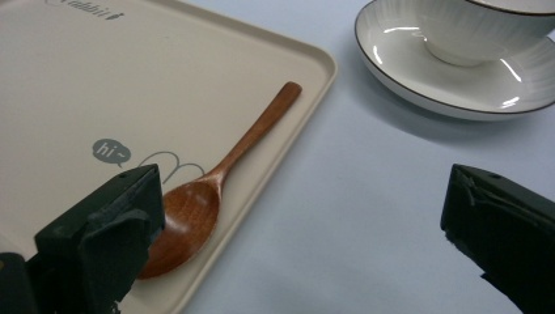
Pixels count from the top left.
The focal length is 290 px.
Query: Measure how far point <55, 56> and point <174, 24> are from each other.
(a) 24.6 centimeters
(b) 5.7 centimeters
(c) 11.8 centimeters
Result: c
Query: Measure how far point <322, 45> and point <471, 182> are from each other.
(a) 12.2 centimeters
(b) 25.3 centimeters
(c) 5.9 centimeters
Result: b
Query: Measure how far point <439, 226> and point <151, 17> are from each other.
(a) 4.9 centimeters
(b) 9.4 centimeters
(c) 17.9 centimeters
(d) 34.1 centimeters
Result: d
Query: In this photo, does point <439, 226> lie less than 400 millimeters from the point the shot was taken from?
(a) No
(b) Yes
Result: b
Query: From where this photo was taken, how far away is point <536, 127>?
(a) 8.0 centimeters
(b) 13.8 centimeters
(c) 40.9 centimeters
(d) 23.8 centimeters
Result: d
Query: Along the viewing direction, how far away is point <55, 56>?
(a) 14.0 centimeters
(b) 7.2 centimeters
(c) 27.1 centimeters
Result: c
